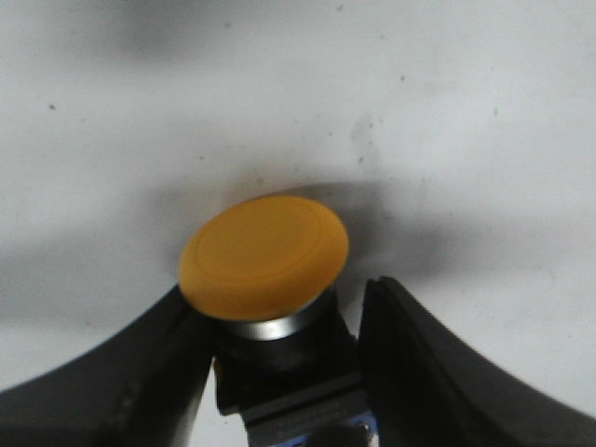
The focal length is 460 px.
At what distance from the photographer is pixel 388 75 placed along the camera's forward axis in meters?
0.112

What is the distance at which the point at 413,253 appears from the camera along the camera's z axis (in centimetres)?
13.7

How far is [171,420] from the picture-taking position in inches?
3.29

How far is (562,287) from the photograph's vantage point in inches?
6.21

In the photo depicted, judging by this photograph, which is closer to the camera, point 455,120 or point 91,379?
point 91,379

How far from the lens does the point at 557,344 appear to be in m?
0.170

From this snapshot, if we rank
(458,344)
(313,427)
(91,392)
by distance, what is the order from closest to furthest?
(91,392) < (458,344) < (313,427)

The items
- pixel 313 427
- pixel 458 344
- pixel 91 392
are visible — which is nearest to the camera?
pixel 91 392

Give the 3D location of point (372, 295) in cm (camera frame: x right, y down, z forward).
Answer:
(1.8, 2.2, 11.1)

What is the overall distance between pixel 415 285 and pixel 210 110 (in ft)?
0.270

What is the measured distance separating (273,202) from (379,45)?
4.5 centimetres

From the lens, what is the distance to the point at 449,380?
0.074 metres

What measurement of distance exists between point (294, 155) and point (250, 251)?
0.029 meters

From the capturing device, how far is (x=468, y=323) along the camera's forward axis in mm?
155

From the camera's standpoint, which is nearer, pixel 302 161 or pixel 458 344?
pixel 458 344

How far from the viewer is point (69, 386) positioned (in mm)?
68

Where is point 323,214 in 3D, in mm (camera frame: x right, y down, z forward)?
(6, 3, 108)

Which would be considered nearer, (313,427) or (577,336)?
(313,427)

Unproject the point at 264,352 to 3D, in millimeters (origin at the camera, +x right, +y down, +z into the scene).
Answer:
(-8, 34, 103)

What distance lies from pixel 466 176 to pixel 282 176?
0.053m

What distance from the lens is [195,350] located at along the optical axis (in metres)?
0.097

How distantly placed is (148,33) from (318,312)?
71 millimetres

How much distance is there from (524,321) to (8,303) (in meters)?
0.158
